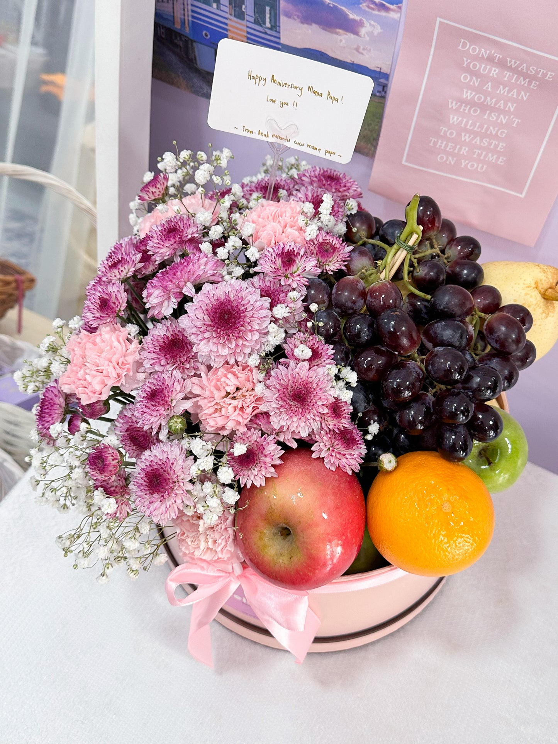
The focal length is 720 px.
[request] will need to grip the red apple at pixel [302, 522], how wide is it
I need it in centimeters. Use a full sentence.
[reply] The red apple at pixel [302, 522] has a width of 7.4 cm.
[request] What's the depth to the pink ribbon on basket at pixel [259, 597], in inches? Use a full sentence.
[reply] In camera coordinates, the pink ribbon on basket at pixel [259, 597] has a depth of 17.3 in.
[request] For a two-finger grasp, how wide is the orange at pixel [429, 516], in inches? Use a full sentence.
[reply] The span of the orange at pixel [429, 516] from edge to edge is 2.9 in.
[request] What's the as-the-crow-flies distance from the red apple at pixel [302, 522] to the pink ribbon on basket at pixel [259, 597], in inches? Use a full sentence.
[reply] The red apple at pixel [302, 522] and the pink ribbon on basket at pixel [259, 597] are 2.8 in apart.
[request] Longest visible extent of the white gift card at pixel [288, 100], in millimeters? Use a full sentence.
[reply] Tip to tip, the white gift card at pixel [288, 100] measures about 100 mm.
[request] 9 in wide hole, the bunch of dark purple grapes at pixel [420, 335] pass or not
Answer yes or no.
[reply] Yes
